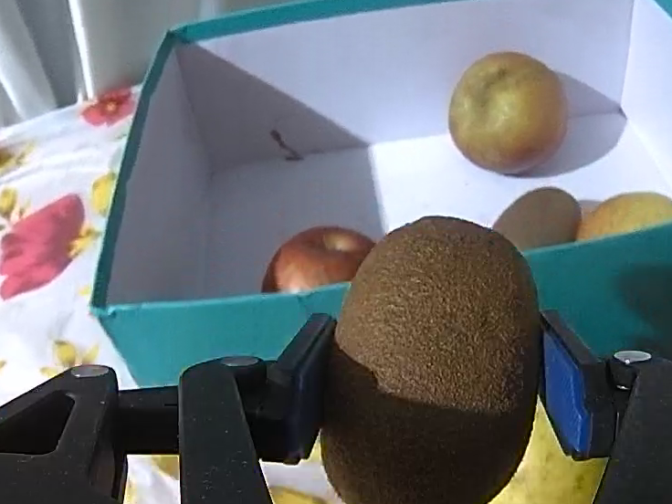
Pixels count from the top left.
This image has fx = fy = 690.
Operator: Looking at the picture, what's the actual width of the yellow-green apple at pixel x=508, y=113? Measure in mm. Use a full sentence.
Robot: Side to side, the width of the yellow-green apple at pixel x=508, y=113 is about 69 mm.
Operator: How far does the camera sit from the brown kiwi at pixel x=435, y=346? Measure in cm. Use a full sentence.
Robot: The brown kiwi at pixel x=435, y=346 lies at roughly 11.6 cm from the camera.
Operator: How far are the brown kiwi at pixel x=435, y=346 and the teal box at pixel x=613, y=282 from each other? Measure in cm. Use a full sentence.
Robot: The brown kiwi at pixel x=435, y=346 and the teal box at pixel x=613, y=282 sit about 14.2 cm from each other.
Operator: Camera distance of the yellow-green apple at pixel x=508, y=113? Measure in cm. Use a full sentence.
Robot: In this image, the depth of the yellow-green apple at pixel x=508, y=113 is roughly 37.5 cm.
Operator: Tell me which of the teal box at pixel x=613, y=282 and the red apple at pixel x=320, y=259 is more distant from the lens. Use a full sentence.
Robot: Seen from the camera, of the teal box at pixel x=613, y=282 and the red apple at pixel x=320, y=259 the further one is the red apple.
